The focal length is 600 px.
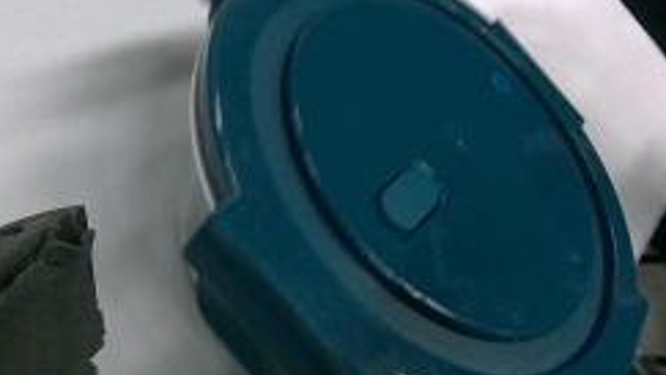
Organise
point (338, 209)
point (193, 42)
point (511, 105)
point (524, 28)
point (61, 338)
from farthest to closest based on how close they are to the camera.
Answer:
point (524, 28)
point (193, 42)
point (511, 105)
point (338, 209)
point (61, 338)

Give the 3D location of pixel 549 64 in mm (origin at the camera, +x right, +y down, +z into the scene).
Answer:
(140, -80, 388)

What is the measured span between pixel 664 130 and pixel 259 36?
1.268 ft

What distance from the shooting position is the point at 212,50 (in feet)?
0.458

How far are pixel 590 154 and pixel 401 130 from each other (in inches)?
3.31

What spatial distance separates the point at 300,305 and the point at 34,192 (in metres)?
0.097

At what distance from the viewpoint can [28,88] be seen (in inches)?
7.31

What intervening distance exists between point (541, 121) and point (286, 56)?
0.095m

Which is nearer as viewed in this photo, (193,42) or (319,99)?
(319,99)

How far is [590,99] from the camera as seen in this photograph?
0.394 meters

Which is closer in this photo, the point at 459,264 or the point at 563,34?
the point at 459,264

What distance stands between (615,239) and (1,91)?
0.640 feet

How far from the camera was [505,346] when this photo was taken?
0.464ft

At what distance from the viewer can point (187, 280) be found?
0.181 metres

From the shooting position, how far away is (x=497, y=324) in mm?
141

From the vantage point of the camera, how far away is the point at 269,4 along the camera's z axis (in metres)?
0.159

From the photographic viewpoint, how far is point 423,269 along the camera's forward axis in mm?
138

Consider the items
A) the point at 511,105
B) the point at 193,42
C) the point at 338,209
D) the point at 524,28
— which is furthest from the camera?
the point at 524,28

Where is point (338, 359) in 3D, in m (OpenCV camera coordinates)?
(0.001, 0.034, 0.116)

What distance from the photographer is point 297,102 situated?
14.4cm

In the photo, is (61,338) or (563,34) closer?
(61,338)

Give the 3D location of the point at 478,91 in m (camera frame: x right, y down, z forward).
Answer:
(0.046, -0.030, 0.189)

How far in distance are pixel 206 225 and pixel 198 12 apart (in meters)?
0.149
